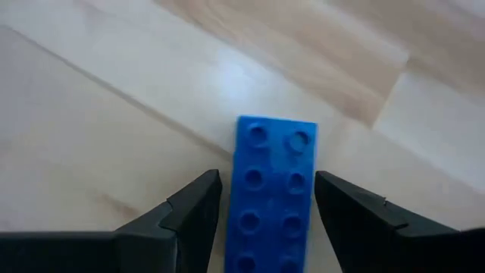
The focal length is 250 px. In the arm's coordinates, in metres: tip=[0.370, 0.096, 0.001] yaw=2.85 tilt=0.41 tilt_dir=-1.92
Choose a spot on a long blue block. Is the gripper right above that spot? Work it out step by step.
Long blue block: pixel (270, 189)
Where the gripper would land: (270, 179)
Error right in the picture ≈ 0.000 m
Error up in the picture ≈ -0.002 m
Picture right, in the arm's axes = (cos(yaw), sin(yaw)) = (cos(2.85), sin(2.85)) = (-0.958, 0.287)
Picture up, in the arm's axes = (-sin(yaw), cos(yaw)) = (-0.287, -0.958)
Move = error right × picture right + error up × picture up = 0.000 × (-0.958, 0.287) + (-0.002) × (-0.287, -0.958) = (0.001, 0.002) m
Goal = tip + move = (0.370, 0.096) + (0.001, 0.002) = (0.371, 0.098) m
Distance to move = √(0.001² + 0.002²) = 0.002 m
Lined up (within 0.02 m)? 0.002 < 0.02, so yes
